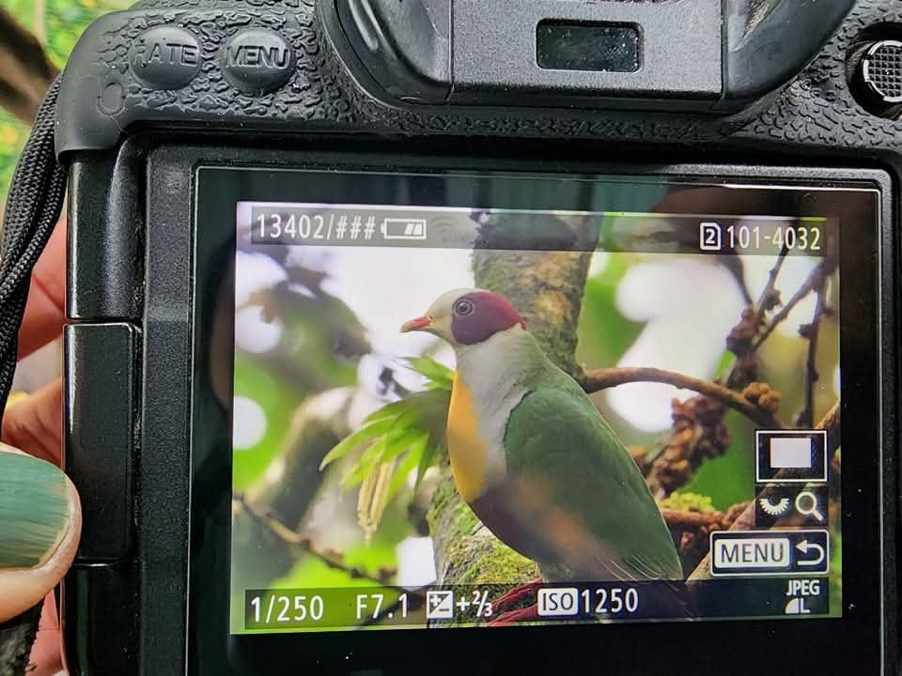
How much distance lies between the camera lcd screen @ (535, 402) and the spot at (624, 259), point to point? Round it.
0.02 metres
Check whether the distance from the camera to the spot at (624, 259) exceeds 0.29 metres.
no
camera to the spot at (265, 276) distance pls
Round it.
0.13 metres
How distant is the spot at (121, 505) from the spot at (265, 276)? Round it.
0.03 metres
